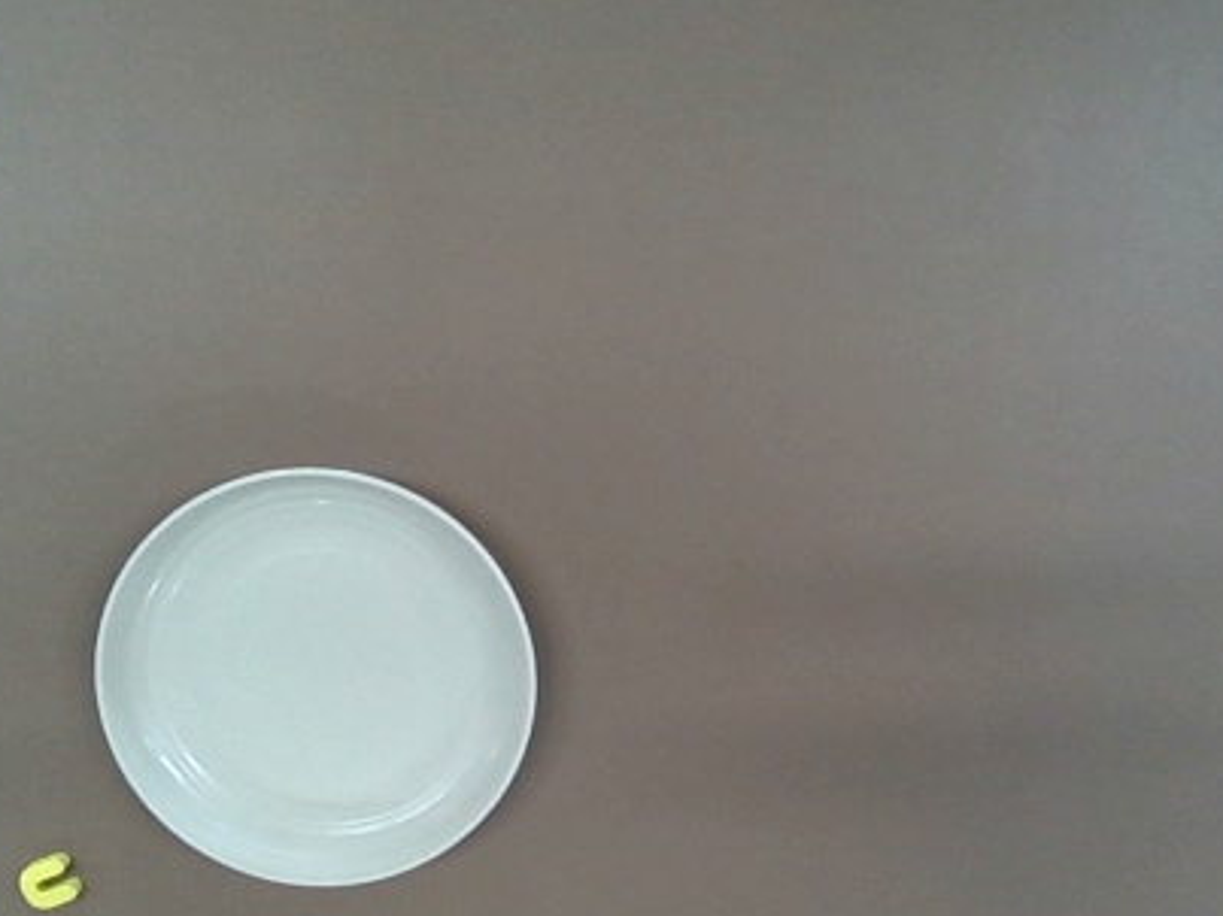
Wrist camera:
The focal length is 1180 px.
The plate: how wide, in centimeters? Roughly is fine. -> 20 cm
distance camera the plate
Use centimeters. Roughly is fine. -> 55 cm
